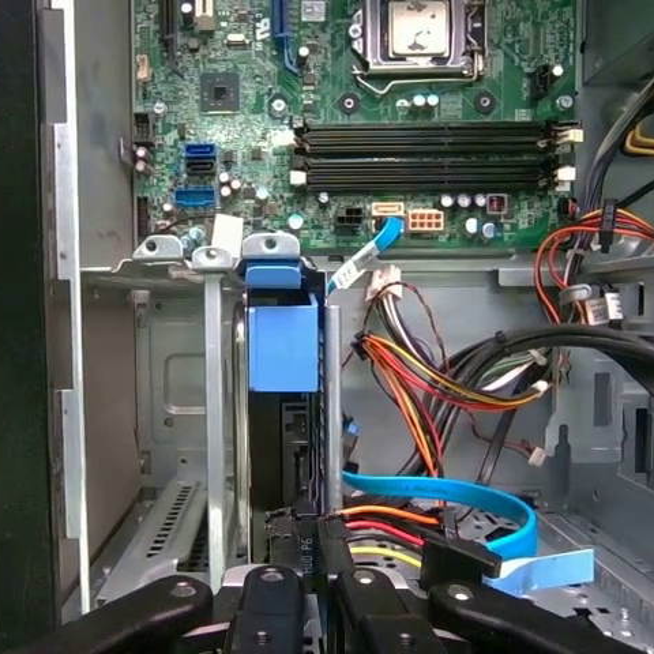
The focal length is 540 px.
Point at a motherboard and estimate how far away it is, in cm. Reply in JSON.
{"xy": [314, 119], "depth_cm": 30.2}
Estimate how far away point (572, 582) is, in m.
0.127
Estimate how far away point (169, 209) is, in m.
0.303
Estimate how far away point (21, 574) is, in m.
0.155
